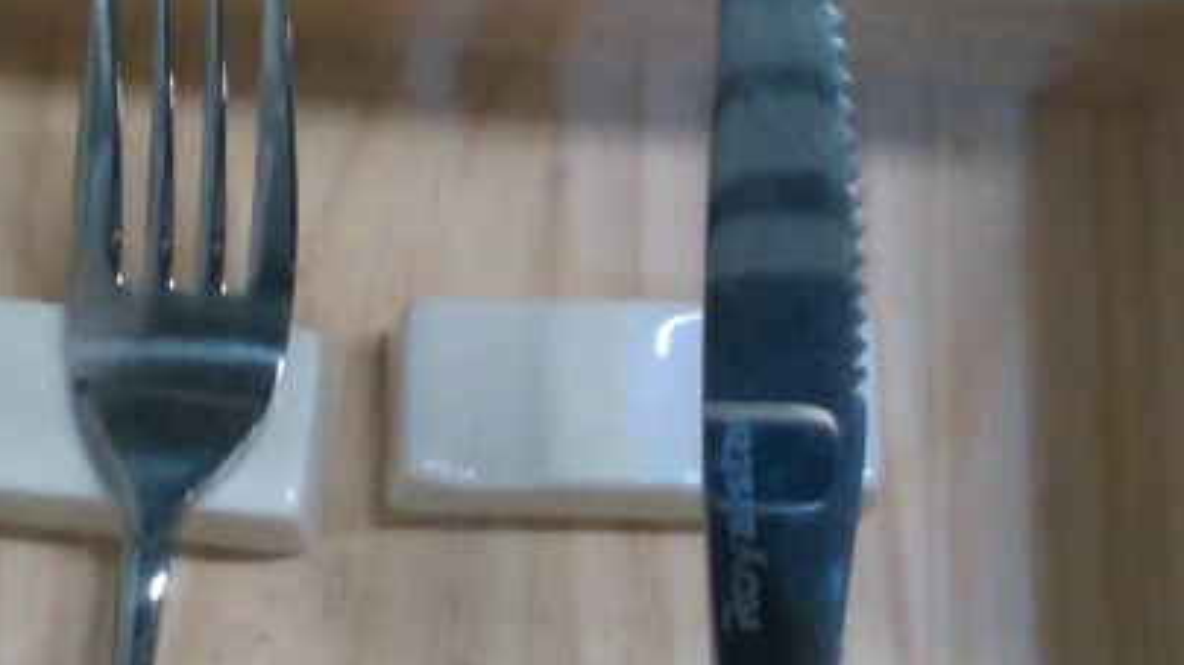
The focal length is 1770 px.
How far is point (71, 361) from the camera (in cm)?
26.7
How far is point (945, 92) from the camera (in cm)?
31.0
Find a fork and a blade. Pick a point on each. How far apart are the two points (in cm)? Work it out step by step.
Fork: pixel (177, 364), depth ≈ 26.5 cm
Blade: pixel (781, 429), depth ≈ 16.9 cm
Gap in the image plane ≈ 7.4 cm
Depth gap = 26.5 - 16.9 = 9.6 cm
Total distance = sqrt(gap in the image plane^2 + depth gap^2) = sqrt(7.4^2 + 9.6^2) = 12.1 cm
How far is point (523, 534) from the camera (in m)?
0.28
